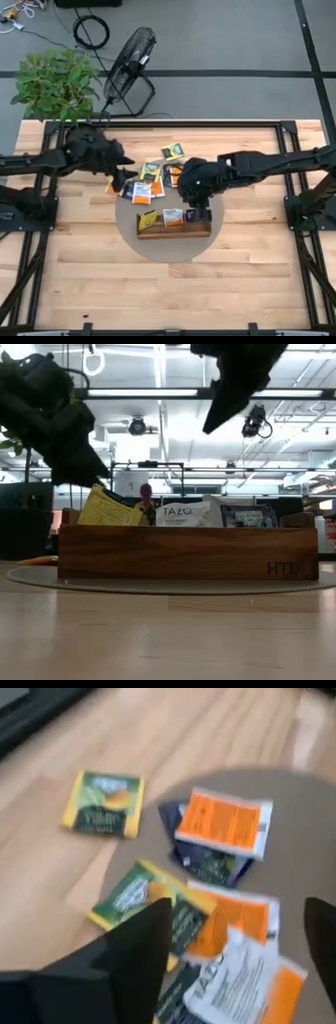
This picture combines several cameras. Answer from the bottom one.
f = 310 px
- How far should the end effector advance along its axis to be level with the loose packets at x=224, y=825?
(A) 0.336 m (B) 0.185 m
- B
